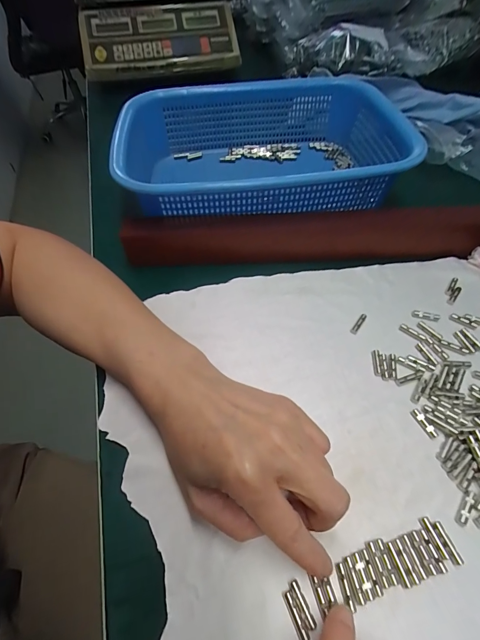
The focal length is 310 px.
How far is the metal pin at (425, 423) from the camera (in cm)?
20.8
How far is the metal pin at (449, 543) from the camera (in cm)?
17.1
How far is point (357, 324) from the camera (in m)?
0.253
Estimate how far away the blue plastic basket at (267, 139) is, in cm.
34.1
